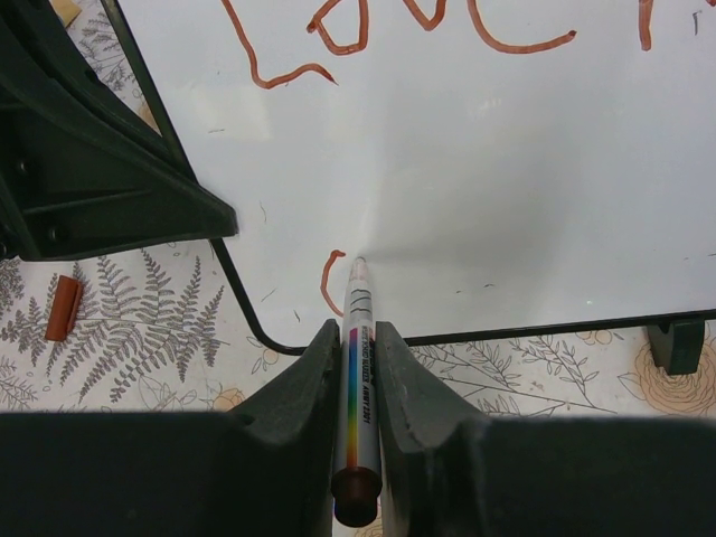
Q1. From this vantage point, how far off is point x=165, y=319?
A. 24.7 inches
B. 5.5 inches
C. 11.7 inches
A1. C

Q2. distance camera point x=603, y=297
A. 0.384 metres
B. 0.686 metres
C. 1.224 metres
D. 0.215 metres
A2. D

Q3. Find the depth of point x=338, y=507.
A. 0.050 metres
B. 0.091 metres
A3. B

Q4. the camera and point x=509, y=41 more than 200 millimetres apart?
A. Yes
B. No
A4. B

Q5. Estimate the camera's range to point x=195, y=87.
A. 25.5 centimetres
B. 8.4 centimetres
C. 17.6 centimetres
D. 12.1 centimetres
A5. C

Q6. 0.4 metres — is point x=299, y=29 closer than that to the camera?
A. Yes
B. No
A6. A

